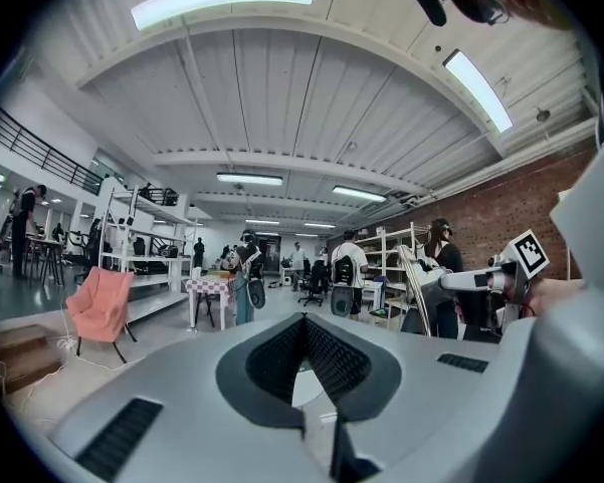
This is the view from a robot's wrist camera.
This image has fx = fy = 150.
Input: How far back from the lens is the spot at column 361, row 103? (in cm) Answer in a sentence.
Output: The spot at column 361, row 103 lies at roughly 126.5 centimeters from the camera.
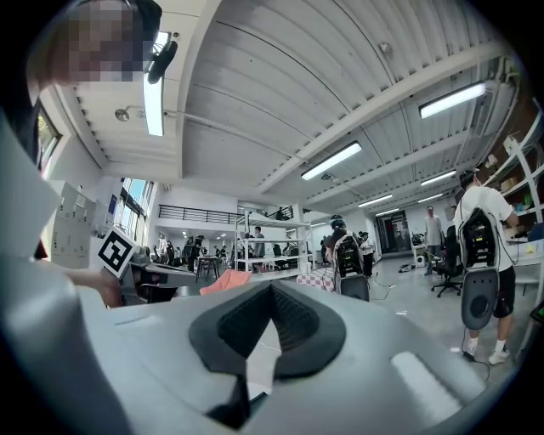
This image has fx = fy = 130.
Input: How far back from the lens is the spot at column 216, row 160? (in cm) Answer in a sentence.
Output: The spot at column 216, row 160 lies at roughly 224.6 centimeters from the camera.
